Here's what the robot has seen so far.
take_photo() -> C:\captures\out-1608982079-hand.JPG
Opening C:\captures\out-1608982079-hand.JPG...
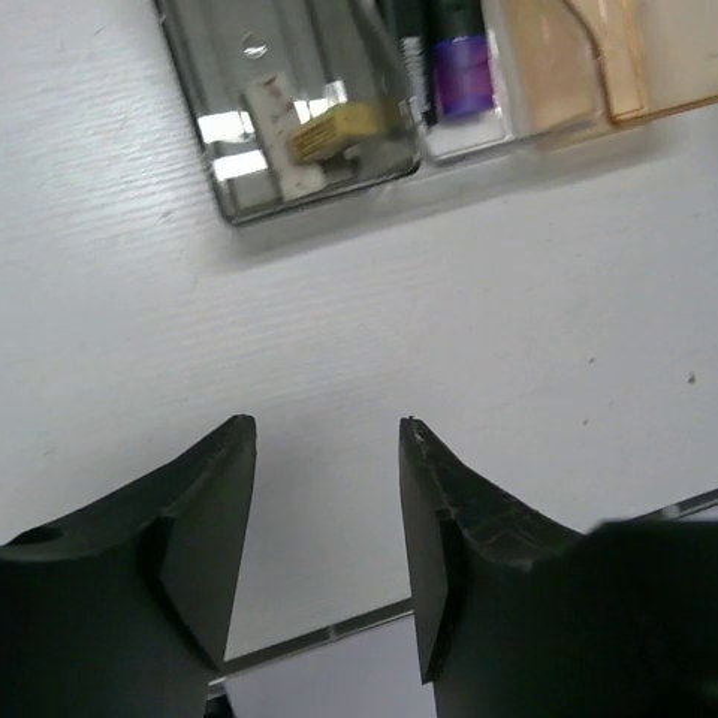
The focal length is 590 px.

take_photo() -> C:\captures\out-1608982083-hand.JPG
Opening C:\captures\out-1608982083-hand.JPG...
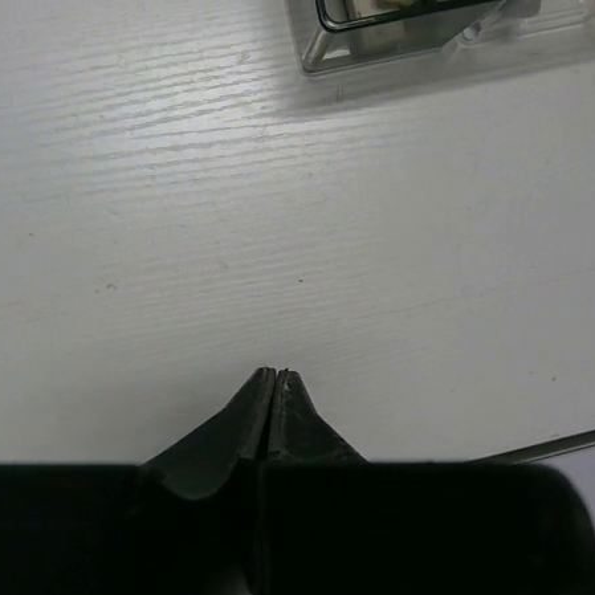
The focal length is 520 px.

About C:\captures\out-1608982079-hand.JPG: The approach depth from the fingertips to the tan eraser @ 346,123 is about 5.7 in.
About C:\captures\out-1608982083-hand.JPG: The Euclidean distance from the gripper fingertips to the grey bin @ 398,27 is 6.0 in.
